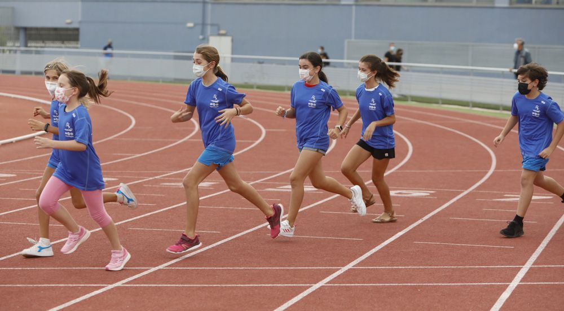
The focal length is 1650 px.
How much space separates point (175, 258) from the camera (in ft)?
47.5

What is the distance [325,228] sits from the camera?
17.5 meters

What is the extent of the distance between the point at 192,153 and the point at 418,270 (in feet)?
55.0

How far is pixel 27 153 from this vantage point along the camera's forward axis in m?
29.2

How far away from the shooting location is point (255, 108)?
157 feet

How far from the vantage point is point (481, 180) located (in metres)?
25.0

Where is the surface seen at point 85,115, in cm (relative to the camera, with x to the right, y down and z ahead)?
(-160, -32, 1346)

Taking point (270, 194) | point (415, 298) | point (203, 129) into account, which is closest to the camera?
point (415, 298)

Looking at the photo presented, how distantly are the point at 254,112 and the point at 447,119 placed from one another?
580cm

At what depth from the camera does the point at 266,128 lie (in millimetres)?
38500

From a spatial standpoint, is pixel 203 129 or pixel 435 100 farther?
pixel 435 100

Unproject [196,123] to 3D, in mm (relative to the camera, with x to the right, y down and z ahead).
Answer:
(-2084, -784, 40344)

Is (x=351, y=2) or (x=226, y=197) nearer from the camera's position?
(x=226, y=197)

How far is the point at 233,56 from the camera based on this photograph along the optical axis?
62125 millimetres

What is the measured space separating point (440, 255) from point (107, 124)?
2555 cm

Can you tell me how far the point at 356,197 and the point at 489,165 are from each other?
10.9 metres

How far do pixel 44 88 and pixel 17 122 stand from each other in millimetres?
21863

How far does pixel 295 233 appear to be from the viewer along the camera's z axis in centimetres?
1694

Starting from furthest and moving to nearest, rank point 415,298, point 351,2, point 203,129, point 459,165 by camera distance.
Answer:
point 351,2 → point 459,165 → point 203,129 → point 415,298

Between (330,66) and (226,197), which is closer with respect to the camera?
(226,197)

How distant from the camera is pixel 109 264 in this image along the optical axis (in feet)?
44.0

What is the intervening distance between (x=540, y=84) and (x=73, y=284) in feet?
19.8

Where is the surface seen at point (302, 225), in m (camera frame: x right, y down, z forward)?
(0.22, 0.76, 17.86)
